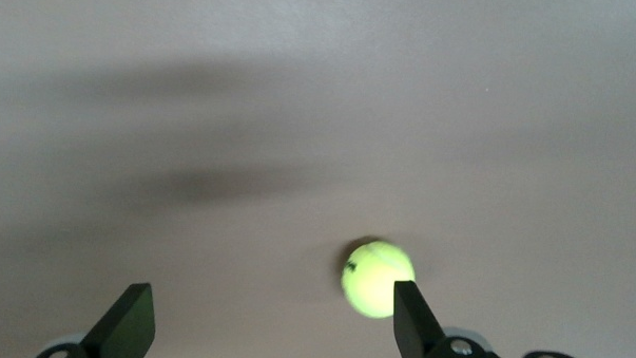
Tell me how much farther the gripper must advance to line up with the yellow-green tennis ball at x=372, y=270. [centimetres]
19.9
Check: the yellow-green tennis ball at x=372, y=270 lies to the left of the end effector?
no
